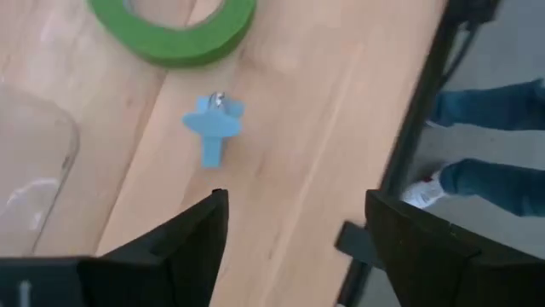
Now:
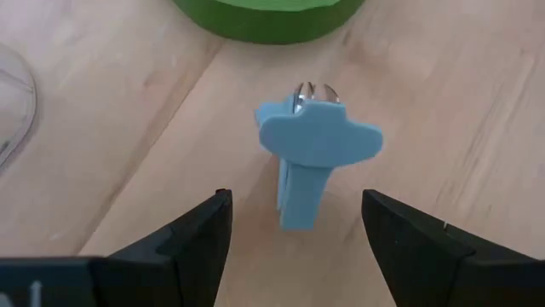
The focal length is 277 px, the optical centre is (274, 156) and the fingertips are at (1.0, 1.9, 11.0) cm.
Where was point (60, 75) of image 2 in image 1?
[80, 110]
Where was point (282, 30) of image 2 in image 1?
[197, 63]
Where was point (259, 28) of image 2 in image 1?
[184, 64]
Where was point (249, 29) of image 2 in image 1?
[179, 64]
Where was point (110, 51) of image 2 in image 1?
[102, 88]
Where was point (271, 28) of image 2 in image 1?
[191, 63]
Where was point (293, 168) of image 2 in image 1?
[205, 138]
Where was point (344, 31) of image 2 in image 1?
[239, 50]
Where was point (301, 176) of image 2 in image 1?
[209, 141]
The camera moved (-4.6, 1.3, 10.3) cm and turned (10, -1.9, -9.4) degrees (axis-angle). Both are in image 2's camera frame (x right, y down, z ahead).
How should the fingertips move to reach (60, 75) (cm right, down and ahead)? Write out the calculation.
In image 1: (80, 110)
Lens distortion: small
Corrected for the turn = (80, 110) rotated by (-10, 1.9, 9.4) degrees = (103, 130)
Disparity in y = 130 - 75 = 55 px
Pixels from centre = 130 - 156 = -26 px
Depth = (focal length * move down - pixels from centre * move ahead) / disparity = (277 * 1.3 - (-26) * 10.3) / 55 = (360.1 - (-267.8)) / 55 = 627.9 / 55 = 11.4 cm
Right of the camera ≈ -9.0 cm
Down from the camera ≈ -3.4 cm
From the fingertips = (right, down, depth) - fingertips = (-9.0, -3.4, 11.4) - (1.0, 1.9, 11.0) = (-10.0, -5.3, 0.4) cm
If I closed now, would that point be between the fingertips? no
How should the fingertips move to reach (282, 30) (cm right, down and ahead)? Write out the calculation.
In image 1: (197, 63)
Lens distortion: small
Corrected for the turn = (197, 63) rotated by (-10, 1.9, 9.4) degrees = (221, 105)
Disparity in y = 105 - 30 = 75 px
Pixels from centre = 105 - 156 = -51 px
Depth = (focal length * move down - pixels from centre * move ahead) / disparity = (277 * 1.3 - (-51) * 10.3) / 75 = (360.1 - (-525.3)) / 75 = 885.4 / 75 = 11.8 cm
Right of the camera = (x - centre x) * depth / focal length = (282 - 274) * 11.8 / 277 = 0.3 cm
Down from the camera = (y - centre y) * depth / focal length = (30 - 156) * 11.8 / 277 = -5.4 cm
From the fingertips = (right, down, depth) - fingertips = (0.3, -5.4, 11.8) - (1.0, 1.9, 11.0) = (-0.7, -7.3, 0.8) cm
If I closed now, would that point be between the fingertips? no
